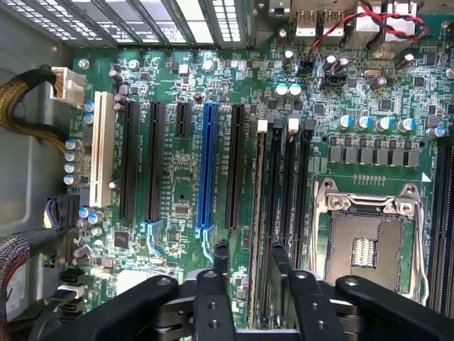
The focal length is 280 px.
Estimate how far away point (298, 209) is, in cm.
20.1
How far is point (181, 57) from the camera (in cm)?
21.2
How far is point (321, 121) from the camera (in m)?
0.20
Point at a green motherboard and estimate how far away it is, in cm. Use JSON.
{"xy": [362, 163], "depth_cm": 19.5}
